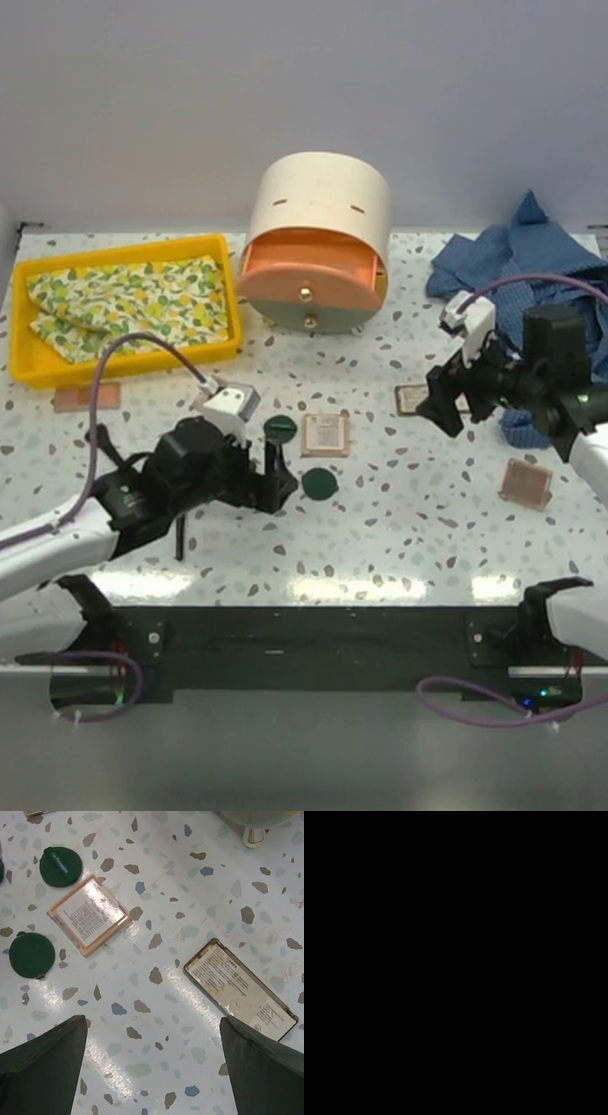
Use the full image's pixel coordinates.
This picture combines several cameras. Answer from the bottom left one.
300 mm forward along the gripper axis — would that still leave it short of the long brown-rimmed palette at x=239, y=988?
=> no
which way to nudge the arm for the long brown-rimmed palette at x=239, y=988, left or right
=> Right, no doubt.
